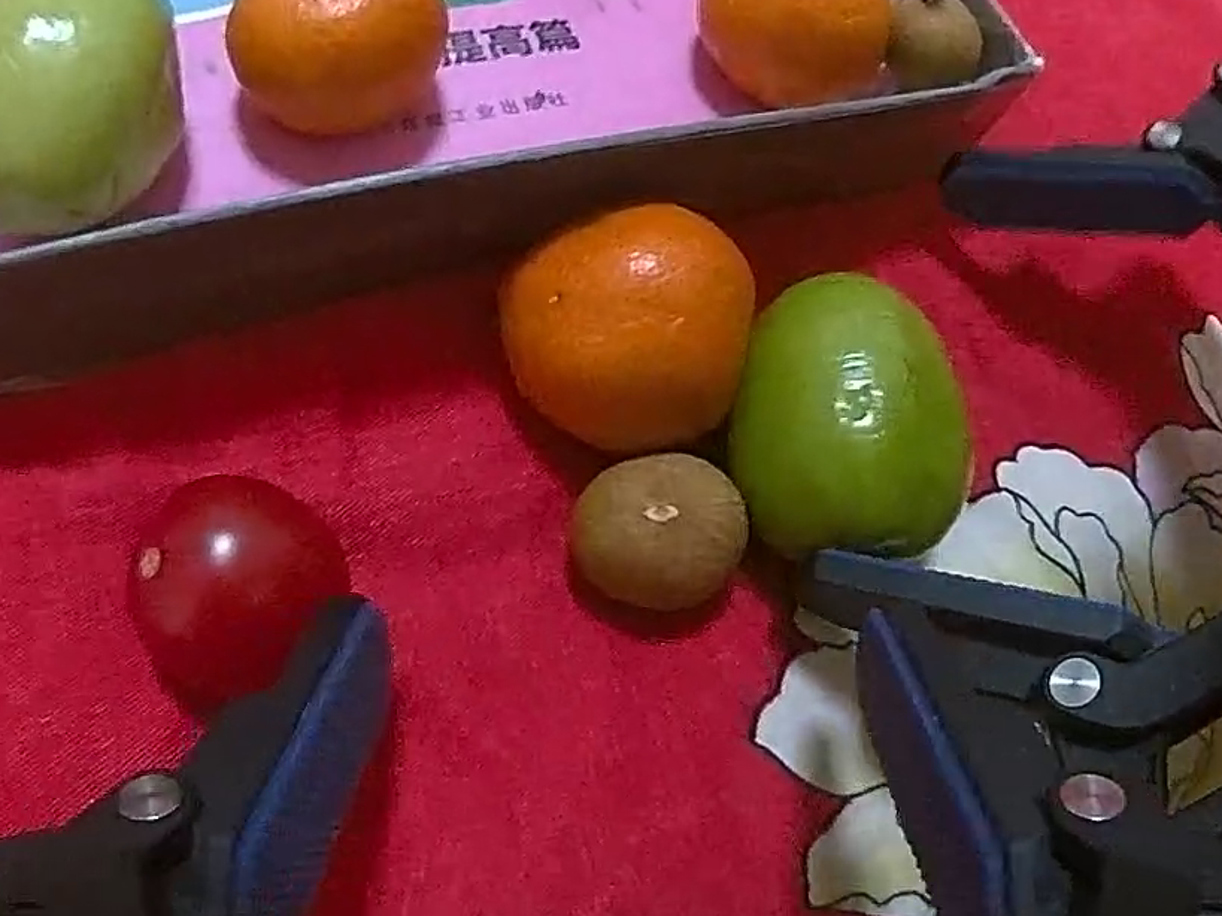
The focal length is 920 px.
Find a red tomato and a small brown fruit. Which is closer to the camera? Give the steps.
Red tomato: at (240, 563), depth ≈ 11.2 cm
Small brown fruit: at (663, 528), depth ≈ 13.5 cm
Comparison: 11.2 < 13.5
Answer: red tomato
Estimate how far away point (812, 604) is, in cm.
14.5
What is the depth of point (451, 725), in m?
0.129
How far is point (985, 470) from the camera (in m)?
0.174
